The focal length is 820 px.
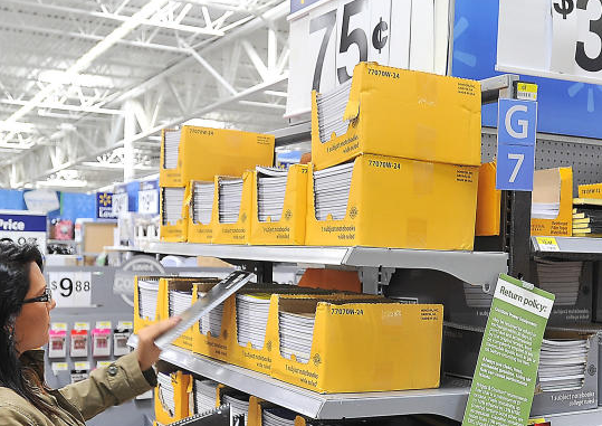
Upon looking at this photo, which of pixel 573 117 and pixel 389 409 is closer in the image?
pixel 389 409

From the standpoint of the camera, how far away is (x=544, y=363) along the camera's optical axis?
2193 mm

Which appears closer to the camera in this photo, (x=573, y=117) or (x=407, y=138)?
(x=407, y=138)

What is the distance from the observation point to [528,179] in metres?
2.15

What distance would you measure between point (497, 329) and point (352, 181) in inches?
20.5

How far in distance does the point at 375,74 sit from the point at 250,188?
2.29ft

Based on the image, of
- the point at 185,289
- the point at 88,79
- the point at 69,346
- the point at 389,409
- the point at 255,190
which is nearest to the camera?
the point at 389,409

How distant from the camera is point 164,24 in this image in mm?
13493

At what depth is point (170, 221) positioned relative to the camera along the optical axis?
10.3 ft

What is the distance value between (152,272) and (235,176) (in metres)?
3.70

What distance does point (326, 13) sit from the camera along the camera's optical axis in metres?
3.25

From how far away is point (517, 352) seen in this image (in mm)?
2026

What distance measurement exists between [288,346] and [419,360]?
356 millimetres

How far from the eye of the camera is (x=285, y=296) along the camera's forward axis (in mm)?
2335

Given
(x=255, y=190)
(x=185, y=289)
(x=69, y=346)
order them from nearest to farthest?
(x=255, y=190) < (x=185, y=289) < (x=69, y=346)

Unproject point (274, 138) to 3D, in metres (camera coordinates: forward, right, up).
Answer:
(3.21, -0.10, 0.29)

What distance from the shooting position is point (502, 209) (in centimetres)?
222

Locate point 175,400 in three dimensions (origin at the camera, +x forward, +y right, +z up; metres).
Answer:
(3.19, -0.48, -0.73)

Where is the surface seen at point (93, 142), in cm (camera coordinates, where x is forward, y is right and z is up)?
(2766, -668, 224)

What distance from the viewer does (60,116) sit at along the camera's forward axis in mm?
24546

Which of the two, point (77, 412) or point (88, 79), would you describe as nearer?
point (77, 412)

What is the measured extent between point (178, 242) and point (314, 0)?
1.12 meters

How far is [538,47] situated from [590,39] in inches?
9.8
